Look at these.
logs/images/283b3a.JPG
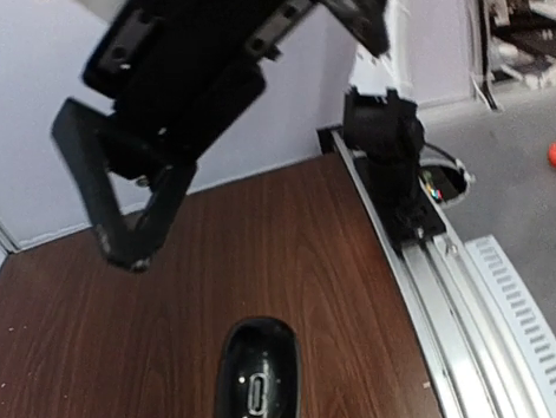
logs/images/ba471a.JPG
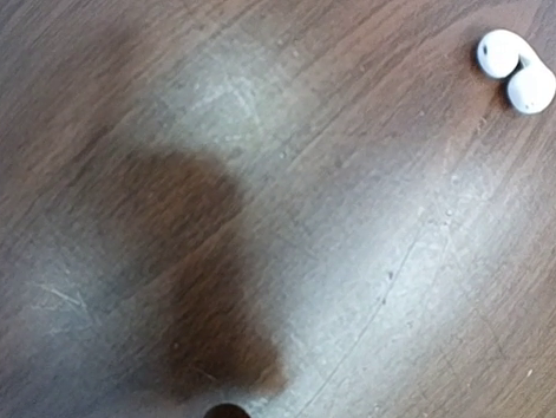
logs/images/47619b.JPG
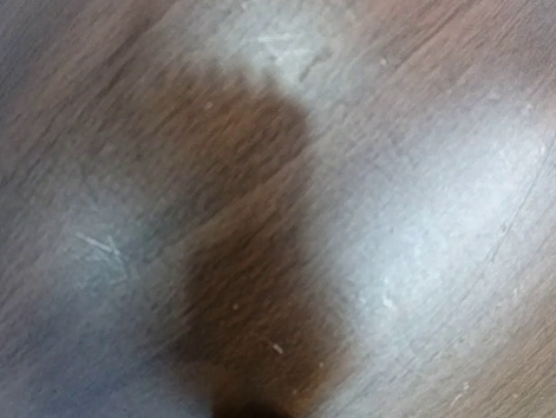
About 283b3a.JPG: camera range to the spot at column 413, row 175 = 46.1cm
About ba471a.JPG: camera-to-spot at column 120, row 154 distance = 9.3cm
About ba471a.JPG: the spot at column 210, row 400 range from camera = 10.3cm
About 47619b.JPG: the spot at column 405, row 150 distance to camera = 7.6cm
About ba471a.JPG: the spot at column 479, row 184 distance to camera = 11.2cm
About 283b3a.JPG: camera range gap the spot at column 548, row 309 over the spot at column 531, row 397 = 5.5cm
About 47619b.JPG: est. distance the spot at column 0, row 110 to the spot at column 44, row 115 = 1.1cm
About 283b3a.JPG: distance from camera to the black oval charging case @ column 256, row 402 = 7.5cm
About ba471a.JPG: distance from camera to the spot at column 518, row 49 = 10.3cm
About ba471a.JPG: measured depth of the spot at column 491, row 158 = 11.2cm
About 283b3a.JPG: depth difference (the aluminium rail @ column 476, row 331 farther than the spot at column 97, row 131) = 19.5cm
